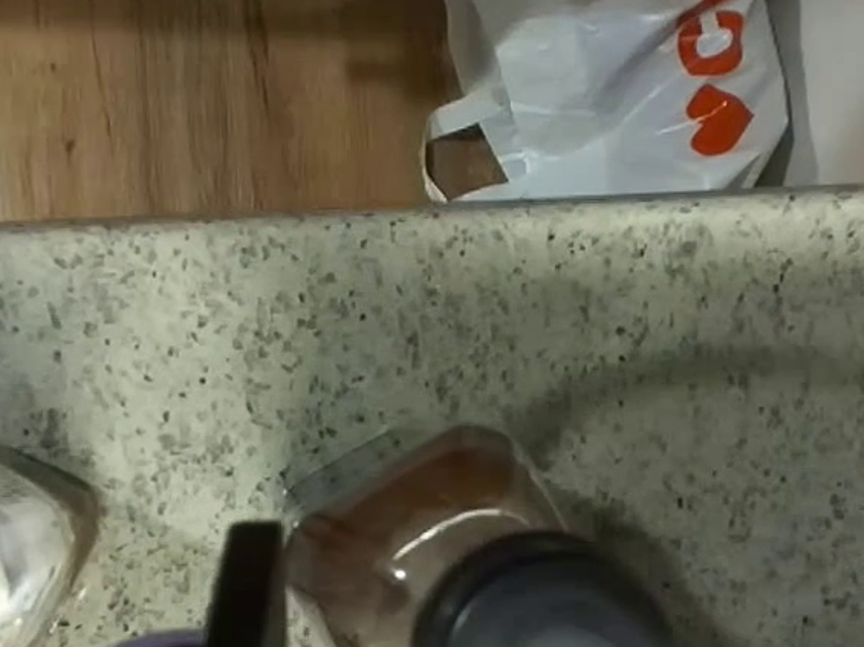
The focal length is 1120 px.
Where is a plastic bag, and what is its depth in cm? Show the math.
Position in the image: (606, 9)
Edge pixels: (451, 52), (776, 52)
Apparent span = 776 - 451 = 325 px
Real span ≈ 30.5 cm
Depth = focal length × real span / apparent span = 1120 × 30.5 / 325 = 105.1 cm
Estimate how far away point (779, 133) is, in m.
1.043
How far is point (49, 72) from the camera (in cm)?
117.2
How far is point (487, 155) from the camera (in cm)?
122.8
